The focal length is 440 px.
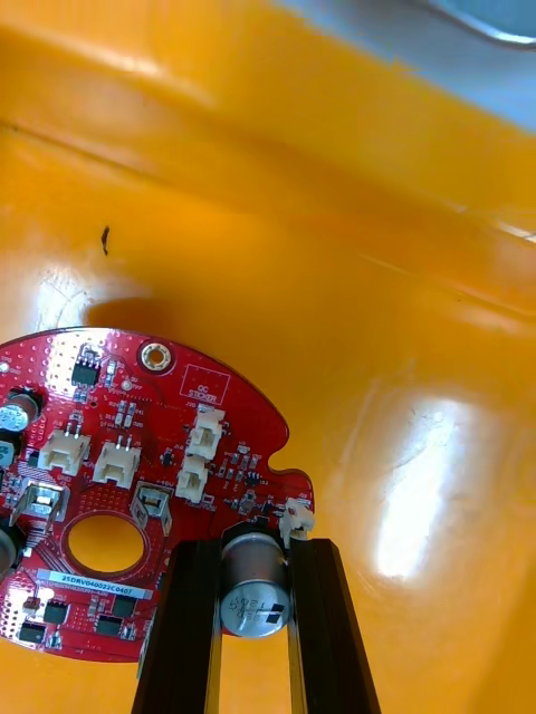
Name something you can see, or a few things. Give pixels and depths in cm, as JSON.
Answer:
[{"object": "round red circuit board", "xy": [134, 491], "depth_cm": 10.7}]

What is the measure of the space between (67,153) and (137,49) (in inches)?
1.29

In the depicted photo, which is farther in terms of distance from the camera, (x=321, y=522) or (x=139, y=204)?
(x=321, y=522)

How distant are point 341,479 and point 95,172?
0.120 m

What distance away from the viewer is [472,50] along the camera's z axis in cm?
12.3

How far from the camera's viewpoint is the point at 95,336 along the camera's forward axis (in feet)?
0.318

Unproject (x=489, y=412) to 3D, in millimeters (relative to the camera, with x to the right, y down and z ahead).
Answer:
(80, 23, 150)

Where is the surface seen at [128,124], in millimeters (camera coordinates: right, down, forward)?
(-35, -60, 117)

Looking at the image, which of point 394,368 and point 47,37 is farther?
point 394,368

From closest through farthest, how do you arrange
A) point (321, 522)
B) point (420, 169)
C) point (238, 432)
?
1. point (238, 432)
2. point (420, 169)
3. point (321, 522)

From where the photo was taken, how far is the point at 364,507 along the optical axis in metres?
0.151

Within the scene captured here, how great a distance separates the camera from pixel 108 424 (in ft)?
0.338

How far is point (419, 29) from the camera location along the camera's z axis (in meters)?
0.121

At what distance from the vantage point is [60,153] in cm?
11.6

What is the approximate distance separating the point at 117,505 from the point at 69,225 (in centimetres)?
7.6

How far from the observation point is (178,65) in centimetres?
11.6

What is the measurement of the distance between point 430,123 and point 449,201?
0.023 metres

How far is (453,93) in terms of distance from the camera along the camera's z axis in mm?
126
